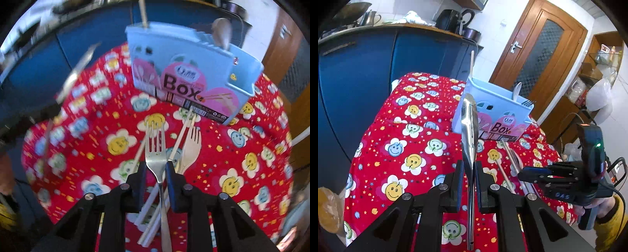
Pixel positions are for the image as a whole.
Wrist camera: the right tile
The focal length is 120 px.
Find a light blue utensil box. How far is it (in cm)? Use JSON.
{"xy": [492, 114], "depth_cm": 23.2}
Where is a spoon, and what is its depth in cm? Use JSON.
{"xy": [518, 91], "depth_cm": 27.0}
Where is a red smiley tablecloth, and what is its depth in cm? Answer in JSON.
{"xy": [396, 155], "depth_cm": 16.6}
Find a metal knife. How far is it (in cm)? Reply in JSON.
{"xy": [470, 131], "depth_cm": 13.3}
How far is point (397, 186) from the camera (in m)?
0.13
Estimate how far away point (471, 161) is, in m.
0.12
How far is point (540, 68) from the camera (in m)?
1.14
